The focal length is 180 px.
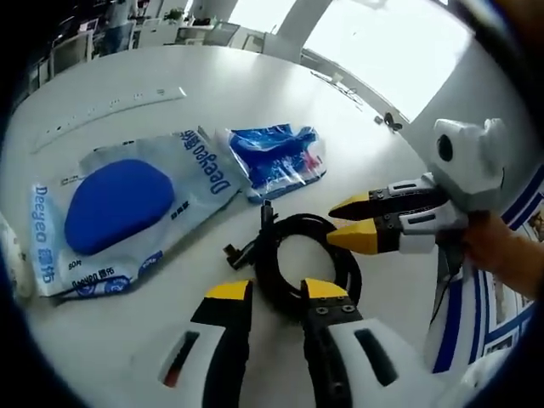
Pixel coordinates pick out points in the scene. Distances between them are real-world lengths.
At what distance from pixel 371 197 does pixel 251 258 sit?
13.0 centimetres

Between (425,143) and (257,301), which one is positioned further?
(425,143)

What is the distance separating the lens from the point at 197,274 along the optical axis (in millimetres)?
112

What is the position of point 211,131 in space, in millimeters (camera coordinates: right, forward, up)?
(-83, 202, 90)

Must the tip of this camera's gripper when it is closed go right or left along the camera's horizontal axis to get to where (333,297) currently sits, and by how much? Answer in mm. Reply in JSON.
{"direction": "right", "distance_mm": 31}

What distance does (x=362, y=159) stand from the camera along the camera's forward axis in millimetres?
357

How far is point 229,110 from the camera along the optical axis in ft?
0.807

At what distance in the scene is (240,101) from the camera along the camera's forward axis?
279 mm

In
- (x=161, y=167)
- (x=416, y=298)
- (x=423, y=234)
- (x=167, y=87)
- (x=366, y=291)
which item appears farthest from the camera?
(x=167, y=87)

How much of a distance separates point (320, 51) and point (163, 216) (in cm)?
265.6

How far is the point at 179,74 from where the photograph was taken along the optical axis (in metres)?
0.272

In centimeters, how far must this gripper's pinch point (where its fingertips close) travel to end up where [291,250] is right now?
3.7

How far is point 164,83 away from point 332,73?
2226 mm

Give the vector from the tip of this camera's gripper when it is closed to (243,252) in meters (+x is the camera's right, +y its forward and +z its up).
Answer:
(-0.022, 0.002, 0.014)

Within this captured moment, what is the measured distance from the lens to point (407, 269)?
0.718 ft

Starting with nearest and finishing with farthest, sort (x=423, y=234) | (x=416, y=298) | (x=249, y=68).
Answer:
(x=423, y=234) → (x=416, y=298) → (x=249, y=68)

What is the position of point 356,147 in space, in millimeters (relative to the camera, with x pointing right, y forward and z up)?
(189, 383, 132)

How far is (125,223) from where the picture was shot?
93mm

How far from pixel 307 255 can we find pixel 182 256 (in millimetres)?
109

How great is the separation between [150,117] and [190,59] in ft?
1.195

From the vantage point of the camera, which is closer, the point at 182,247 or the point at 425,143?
the point at 182,247

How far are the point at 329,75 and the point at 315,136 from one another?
2.233 meters

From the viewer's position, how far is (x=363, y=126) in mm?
566

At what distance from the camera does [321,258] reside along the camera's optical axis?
0.165 m

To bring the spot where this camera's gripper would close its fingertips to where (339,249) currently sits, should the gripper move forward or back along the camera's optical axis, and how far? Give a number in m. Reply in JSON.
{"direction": "forward", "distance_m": 0.046}

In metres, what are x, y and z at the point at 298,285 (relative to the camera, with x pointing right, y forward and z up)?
(0.018, 0.140, -0.070)

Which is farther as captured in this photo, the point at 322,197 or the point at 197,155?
the point at 322,197
